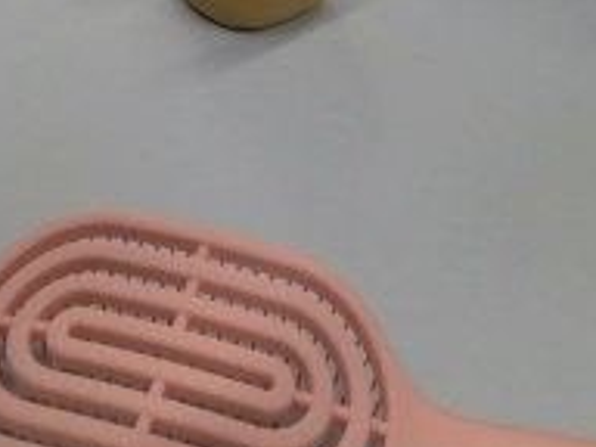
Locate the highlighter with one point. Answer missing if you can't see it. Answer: missing
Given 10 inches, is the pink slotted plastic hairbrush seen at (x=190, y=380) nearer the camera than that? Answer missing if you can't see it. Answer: yep
